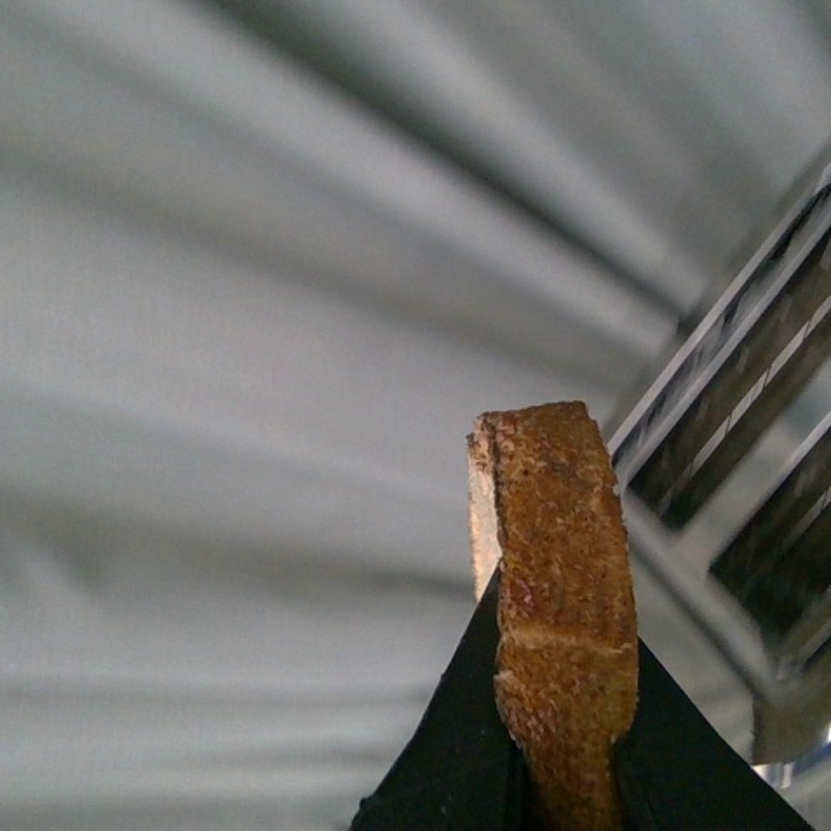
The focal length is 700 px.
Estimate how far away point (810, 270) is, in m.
0.26
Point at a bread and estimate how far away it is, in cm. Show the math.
Pixel: (547, 513)
Opposite edges: (500, 626), (635, 610)
Apparent size = √((635 − 500)² + (626 − 610)²) = 136 px
Real size ≈ 1.4 cm
Distance = focal length × real size / apparent size = 700 × 1.4 / 136 = 7.2 cm
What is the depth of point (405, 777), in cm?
6.1
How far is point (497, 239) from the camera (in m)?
0.36
